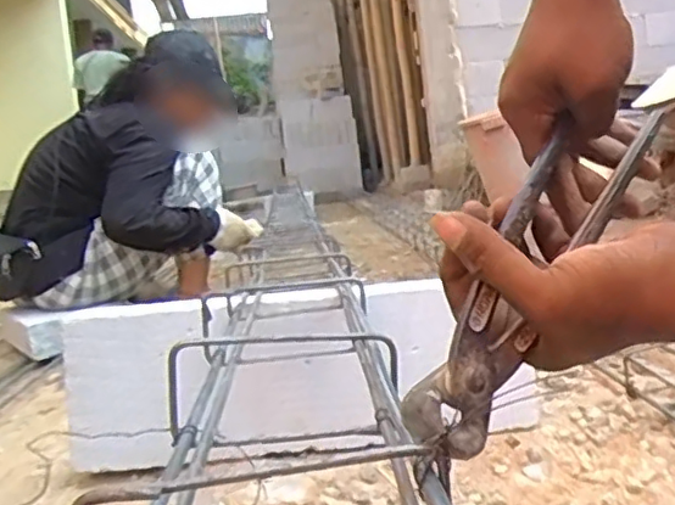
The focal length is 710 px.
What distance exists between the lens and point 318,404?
0.955 m

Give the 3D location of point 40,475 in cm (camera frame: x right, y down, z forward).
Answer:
(-41.0, 30.8, 104.3)

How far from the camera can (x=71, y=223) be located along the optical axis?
1886 mm

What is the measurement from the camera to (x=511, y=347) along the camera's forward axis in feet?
1.050

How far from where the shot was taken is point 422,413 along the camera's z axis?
0.950ft

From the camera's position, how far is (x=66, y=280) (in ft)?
5.566

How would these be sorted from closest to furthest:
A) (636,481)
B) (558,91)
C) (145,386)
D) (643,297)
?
(643,297)
(558,91)
(636,481)
(145,386)

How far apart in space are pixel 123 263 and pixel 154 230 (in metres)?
0.127

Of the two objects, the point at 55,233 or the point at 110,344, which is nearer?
the point at 110,344

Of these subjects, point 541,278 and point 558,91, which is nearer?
point 541,278

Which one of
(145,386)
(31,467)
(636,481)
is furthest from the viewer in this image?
(31,467)

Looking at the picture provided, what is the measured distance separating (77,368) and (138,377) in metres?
0.081

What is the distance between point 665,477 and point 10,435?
990mm

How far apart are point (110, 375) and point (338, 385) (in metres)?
0.295

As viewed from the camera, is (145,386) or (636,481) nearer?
(636,481)

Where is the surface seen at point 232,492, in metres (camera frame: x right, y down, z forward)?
(-0.120, 0.275, 0.850)

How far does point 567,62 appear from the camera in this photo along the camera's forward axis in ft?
1.160

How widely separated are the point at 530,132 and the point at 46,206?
1.678 metres

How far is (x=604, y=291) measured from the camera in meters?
0.287

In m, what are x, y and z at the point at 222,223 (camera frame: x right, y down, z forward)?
(-0.278, -0.073, 1.745)

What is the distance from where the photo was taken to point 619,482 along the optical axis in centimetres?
79.1

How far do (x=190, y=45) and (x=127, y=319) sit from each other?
120.1 cm

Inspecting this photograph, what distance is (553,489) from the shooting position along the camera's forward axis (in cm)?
77.7
